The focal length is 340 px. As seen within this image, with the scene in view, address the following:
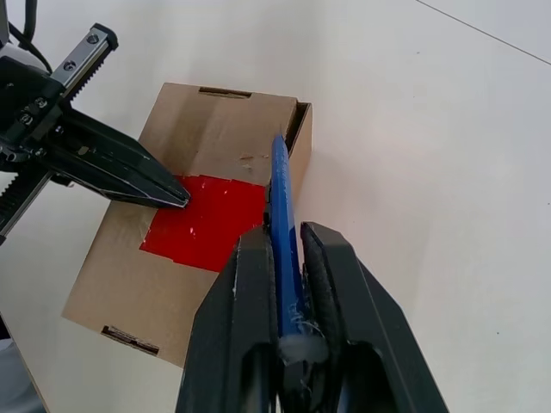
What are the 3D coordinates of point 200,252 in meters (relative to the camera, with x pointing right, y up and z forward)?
(-0.029, -0.020, 0.150)

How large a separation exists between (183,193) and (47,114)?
6.4cm

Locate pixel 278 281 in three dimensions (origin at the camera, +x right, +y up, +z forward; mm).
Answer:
(2, -15, 71)

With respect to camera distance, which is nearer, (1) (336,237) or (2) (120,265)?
(1) (336,237)

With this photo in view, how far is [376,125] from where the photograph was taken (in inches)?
9.64

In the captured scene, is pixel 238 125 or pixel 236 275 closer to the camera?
pixel 236 275

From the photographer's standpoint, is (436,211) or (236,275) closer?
(236,275)

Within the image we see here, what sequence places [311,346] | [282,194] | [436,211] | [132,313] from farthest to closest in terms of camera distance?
1. [436,211]
2. [132,313]
3. [282,194]
4. [311,346]

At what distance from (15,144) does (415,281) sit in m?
0.217

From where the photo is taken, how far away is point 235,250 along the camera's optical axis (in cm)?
7.8

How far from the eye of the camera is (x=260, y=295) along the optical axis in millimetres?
65

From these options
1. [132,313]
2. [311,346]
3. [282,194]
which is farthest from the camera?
[132,313]

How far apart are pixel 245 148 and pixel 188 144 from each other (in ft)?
0.104

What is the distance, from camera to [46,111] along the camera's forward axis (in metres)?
0.142

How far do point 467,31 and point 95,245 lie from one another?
294mm

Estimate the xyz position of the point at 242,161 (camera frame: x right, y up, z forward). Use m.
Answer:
(-0.012, 0.022, 0.162)

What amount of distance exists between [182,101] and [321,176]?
106 mm

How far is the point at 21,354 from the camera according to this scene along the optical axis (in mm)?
257

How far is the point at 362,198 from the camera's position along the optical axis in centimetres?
23.0

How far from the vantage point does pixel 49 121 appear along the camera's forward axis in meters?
0.144

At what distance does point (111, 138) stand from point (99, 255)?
5.6cm

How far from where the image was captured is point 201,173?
165 mm

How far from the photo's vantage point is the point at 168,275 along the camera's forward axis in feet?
0.490
